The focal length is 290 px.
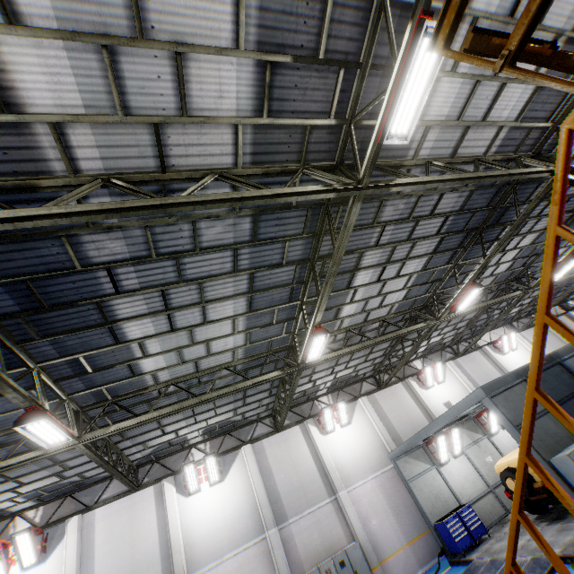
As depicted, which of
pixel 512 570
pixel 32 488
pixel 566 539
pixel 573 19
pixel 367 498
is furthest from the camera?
pixel 367 498

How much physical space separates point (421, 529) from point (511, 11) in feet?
65.3

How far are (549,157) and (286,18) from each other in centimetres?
1030

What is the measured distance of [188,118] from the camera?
15.8 feet

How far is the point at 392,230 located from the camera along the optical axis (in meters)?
9.35

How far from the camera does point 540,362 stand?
313cm

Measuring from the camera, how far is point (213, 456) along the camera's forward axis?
14.5 m

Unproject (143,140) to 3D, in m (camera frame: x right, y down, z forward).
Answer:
(-2.41, -2.47, 4.84)

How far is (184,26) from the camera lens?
13.4ft

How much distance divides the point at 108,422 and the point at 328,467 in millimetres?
11242

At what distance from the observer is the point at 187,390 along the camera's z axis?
33.3ft

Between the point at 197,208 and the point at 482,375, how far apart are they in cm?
2444

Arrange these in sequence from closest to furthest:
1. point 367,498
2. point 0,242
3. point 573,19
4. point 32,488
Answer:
point 0,242 < point 573,19 < point 32,488 < point 367,498

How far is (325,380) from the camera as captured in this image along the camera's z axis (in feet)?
56.2

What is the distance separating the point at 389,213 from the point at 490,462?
15.3 meters

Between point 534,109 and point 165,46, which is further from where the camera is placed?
point 534,109

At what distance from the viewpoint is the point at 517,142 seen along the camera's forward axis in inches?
345

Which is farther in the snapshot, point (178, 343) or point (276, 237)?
point (178, 343)

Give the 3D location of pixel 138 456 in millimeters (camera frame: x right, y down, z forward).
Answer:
(-7281, 8337, 14078)

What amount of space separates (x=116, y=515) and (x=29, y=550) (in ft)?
10.1

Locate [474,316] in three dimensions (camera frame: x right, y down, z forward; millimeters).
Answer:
(13053, 2025, 19938)

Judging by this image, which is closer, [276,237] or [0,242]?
[0,242]

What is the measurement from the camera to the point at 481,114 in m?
7.40
